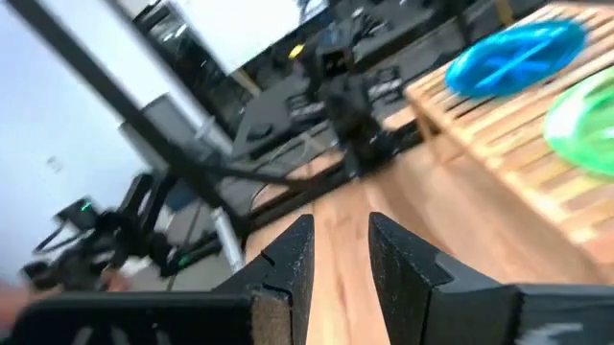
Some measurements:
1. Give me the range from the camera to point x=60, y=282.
That's 68.5 centimetres.
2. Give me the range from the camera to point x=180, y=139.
That's 241.4 centimetres.
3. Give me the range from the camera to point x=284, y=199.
That's 78.5 centimetres.
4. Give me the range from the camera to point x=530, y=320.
That's 3.7 centimetres.
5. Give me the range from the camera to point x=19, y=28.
That's 224.4 centimetres.
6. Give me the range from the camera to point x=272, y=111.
That's 121.6 centimetres.
